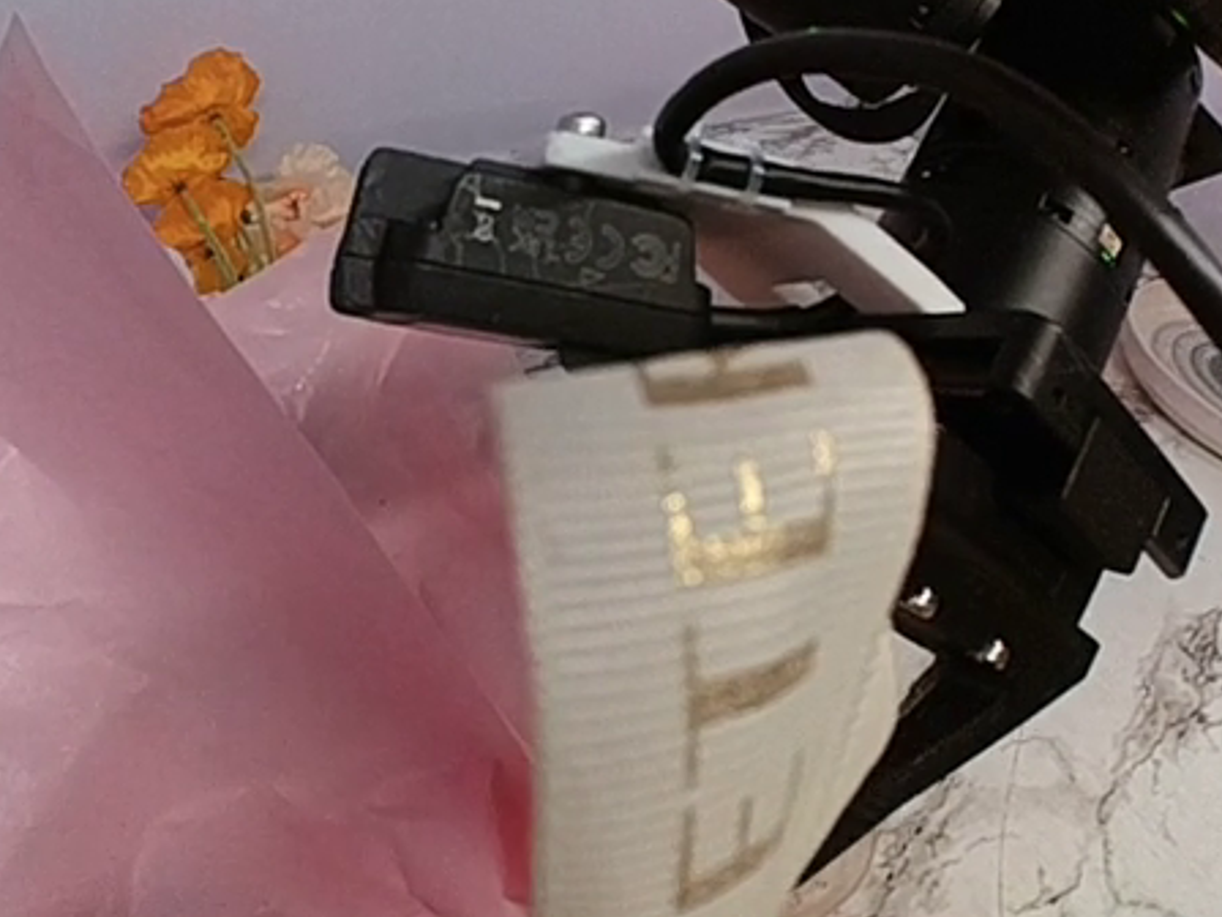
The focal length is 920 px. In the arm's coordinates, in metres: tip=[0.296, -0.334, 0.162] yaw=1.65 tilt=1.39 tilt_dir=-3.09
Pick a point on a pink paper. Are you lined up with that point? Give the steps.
Pink paper: at (135, 708)
Where the gripper would land if lowered straight down: (677, 844)
Offset right in the picture ~ -0.104 m
Offset up in the picture ~ 0.046 m
Picture right, in the arm's axes = (cos(yaw), sin(yaw)) = (cos(1.65), sin(1.65)) = (-0.079, 0.997)
Picture up, in the arm's axes = (-sin(yaw), cos(yaw)) = (-0.997, -0.079)
Move = offset right * picture right + offset up * picture up = -0.104 * (-0.079, 0.997) + 0.046 * (-0.997, -0.079) = (-0.038, -0.107) m
New position = tip + move = (0.296, -0.334) + (-0.038, -0.107) = (0.258, -0.441) m
Length of the move = sqrt((-0.038)**2 + (-0.107)**2) = 0.114 m
Lined up (within 0.02 m)? 0.114 >= 0.02, so no
